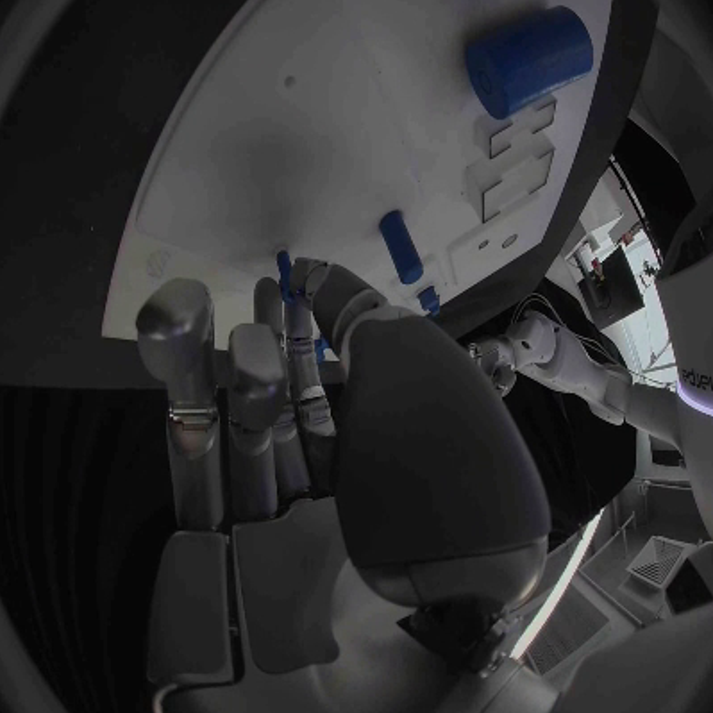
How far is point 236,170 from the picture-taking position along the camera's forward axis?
7.8 cm

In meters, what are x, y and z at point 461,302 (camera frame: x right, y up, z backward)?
(0.196, 0.080, -0.416)

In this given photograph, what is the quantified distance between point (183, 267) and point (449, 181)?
0.181 meters

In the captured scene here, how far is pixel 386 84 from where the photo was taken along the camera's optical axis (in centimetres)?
8.0

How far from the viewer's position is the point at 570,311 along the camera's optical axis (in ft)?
3.480

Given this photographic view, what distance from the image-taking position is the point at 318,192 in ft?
0.347

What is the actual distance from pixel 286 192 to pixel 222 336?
14.4cm

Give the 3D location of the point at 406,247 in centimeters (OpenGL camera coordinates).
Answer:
(3.0, 5.2, -13.4)

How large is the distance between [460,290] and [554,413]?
1.186 m

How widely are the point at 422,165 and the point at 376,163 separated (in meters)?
0.044

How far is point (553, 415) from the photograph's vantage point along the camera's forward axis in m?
1.022

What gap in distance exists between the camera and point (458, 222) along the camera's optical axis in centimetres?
19.3

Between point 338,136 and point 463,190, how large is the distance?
121mm

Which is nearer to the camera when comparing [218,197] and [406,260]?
[218,197]

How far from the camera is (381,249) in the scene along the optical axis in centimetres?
16.7

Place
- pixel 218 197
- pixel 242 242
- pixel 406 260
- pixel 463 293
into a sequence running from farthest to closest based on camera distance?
pixel 463 293, pixel 406 260, pixel 242 242, pixel 218 197

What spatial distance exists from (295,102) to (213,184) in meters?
0.042

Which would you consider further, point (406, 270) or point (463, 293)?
point (463, 293)

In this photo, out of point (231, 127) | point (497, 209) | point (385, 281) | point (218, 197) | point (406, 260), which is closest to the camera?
point (231, 127)

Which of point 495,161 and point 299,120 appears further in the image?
point 495,161

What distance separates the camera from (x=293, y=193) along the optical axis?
0.101m

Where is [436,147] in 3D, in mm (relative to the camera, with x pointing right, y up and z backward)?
(48, 100, -118)

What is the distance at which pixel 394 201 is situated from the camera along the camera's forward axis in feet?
0.429
